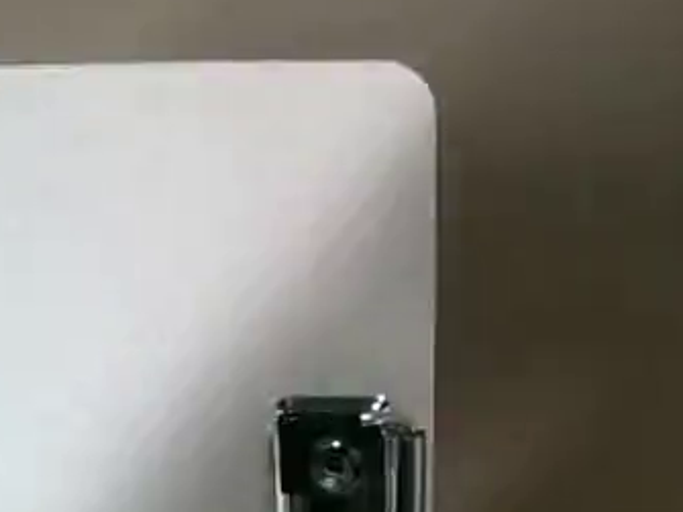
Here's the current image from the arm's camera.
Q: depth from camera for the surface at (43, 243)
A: 156 mm
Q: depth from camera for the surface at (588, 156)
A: 466 mm
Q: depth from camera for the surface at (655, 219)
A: 462 mm
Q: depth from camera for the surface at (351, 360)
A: 153 mm
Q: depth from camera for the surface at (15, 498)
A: 155 mm
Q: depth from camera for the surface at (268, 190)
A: 153 mm
